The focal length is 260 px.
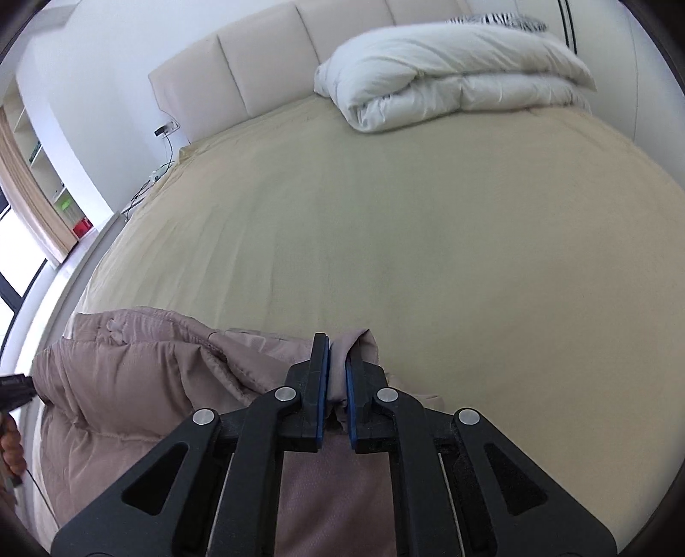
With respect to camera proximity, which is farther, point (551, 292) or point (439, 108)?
point (439, 108)

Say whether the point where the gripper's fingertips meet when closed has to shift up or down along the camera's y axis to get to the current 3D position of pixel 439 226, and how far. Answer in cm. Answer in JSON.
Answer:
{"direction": "up", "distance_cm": 10.3}

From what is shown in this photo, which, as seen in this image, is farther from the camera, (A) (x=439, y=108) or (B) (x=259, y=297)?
(A) (x=439, y=108)

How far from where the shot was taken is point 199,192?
0.722 meters

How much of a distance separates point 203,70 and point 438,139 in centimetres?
135.7

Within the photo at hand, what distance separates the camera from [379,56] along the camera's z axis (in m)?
0.440

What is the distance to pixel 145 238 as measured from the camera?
664 millimetres

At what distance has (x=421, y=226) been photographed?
1.103ft

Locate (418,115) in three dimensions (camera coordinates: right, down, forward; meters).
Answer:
(0.185, -0.373, 0.507)

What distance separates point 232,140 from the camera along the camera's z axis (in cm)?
106.5

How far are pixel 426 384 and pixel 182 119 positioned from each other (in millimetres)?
1713

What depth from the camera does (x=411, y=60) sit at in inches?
16.62

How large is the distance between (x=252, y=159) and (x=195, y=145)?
861 millimetres

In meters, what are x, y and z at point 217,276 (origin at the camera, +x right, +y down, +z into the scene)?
(-0.197, -0.003, 0.407)

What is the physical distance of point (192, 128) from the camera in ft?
3.946

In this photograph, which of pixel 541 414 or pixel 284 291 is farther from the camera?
pixel 284 291

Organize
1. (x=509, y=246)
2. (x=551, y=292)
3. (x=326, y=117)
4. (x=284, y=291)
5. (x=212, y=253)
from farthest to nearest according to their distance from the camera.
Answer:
(x=326, y=117), (x=212, y=253), (x=284, y=291), (x=509, y=246), (x=551, y=292)

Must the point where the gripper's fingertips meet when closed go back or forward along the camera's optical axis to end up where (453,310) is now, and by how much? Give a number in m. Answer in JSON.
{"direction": "forward", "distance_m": 0.118}

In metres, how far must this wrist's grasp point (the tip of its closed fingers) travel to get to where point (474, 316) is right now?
0.169

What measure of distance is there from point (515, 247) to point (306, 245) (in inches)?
11.20

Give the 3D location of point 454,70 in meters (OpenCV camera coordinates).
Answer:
(0.271, -0.479, 0.426)

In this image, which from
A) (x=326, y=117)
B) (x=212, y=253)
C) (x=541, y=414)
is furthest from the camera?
(x=326, y=117)

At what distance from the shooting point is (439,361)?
0.722 ft

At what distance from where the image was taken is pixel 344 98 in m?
0.537

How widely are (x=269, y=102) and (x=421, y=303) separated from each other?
4.464 ft

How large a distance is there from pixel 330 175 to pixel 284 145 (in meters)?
0.337

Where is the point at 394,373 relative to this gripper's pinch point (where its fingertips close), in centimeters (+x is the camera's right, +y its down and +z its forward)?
(5.1, 5.0, 9.9)
